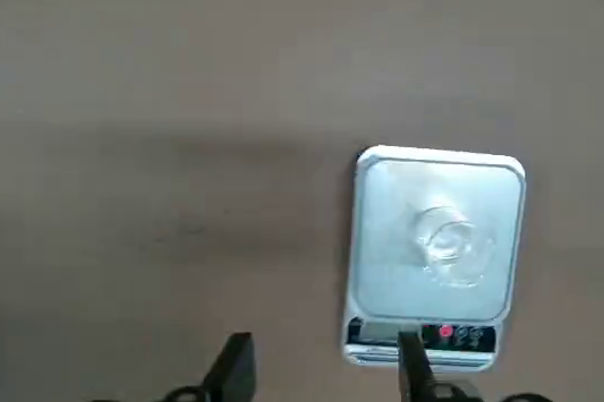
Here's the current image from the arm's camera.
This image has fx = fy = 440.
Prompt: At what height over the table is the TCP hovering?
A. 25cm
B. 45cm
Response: A

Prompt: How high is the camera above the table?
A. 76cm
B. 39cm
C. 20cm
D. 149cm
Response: B

